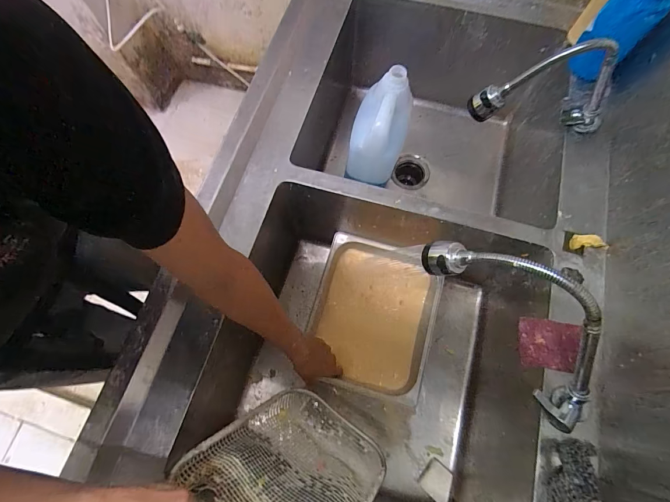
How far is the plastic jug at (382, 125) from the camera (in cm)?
71.8
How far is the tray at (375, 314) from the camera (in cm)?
76.4
